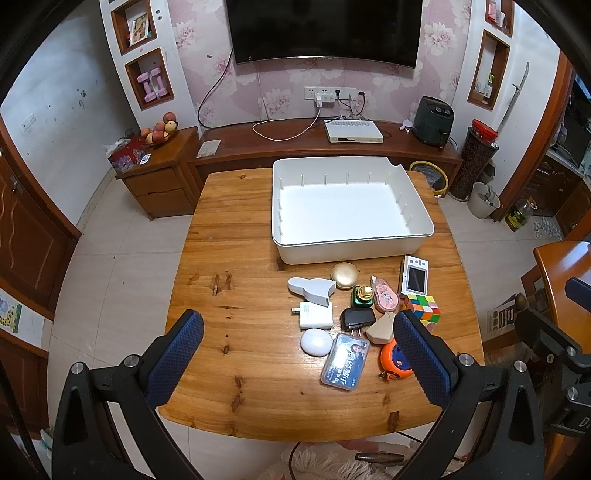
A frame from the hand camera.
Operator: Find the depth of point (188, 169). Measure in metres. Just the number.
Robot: 1.170
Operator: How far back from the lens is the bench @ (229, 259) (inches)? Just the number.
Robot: 18.1
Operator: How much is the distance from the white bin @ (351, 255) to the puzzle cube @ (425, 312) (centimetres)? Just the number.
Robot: 17.5
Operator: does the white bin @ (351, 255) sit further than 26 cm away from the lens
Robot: Yep.
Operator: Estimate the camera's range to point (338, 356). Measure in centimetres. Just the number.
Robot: 32.0
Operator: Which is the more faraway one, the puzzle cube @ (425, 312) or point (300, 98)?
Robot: point (300, 98)
